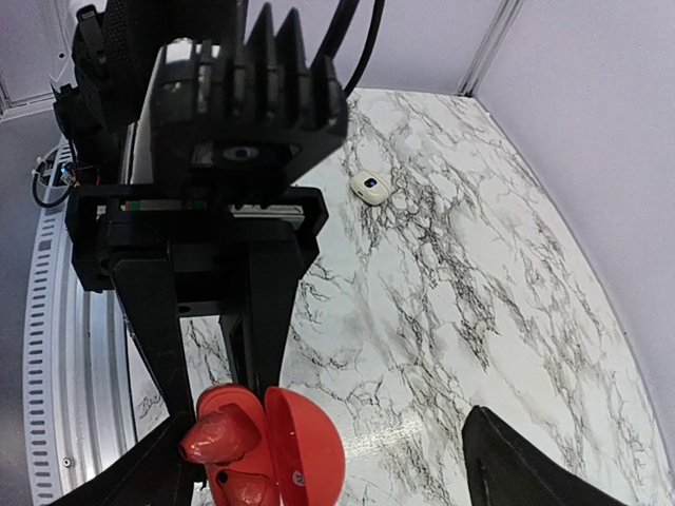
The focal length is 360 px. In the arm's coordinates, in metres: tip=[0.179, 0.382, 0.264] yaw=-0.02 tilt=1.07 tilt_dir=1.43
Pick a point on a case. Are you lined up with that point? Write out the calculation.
Case: at (301, 460)
Where the gripper would land if lowered vertically: (332, 434)
Gap right in the image: about -0.009 m
Gap up in the image: about -0.008 m
Image right, in the arm's axes = (cos(yaw), sin(yaw)) = (cos(-0.02), sin(-0.02)) = (1.000, -0.020)
Image up, in the arm's axes = (-sin(yaw), cos(yaw)) = (0.020, 1.000)
Move = gap right * image right + gap up * image up = -0.009 * (1.000, -0.020) + (-0.008) * (0.020, 1.000) = (-0.009, -0.008) m
Target = tip + move = (0.179, 0.382) + (-0.009, -0.008) = (0.170, 0.374) m
Distance to move = sqrt((-0.009)^2 + (-0.008)^2) = 0.012 m
Lined up (within 0.02 m)? 0.012 < 0.02, so yes
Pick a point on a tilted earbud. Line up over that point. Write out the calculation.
Tilted earbud: at (216, 434)
Where the gripper would land if lowered vertically: (332, 434)
Gap right in the image: about -0.032 m
Gap up in the image: about -0.002 m
Image right, in the arm's axes = (cos(yaw), sin(yaw)) = (cos(-0.02), sin(-0.02)) = (1.000, -0.020)
Image up, in the arm's axes = (-sin(yaw), cos(yaw)) = (0.020, 1.000)
Move = gap right * image right + gap up * image up = -0.032 * (1.000, -0.020) + (-0.002) * (0.020, 1.000) = (-0.032, -0.001) m
Target = tip + move = (0.179, 0.382) + (-0.032, -0.001) = (0.147, 0.381) m
Distance to move = sqrt((-0.032)^2 + (-0.001)^2) = 0.032 m
Already lined up (within 0.02 m)? 0.032 >= 0.02, so no
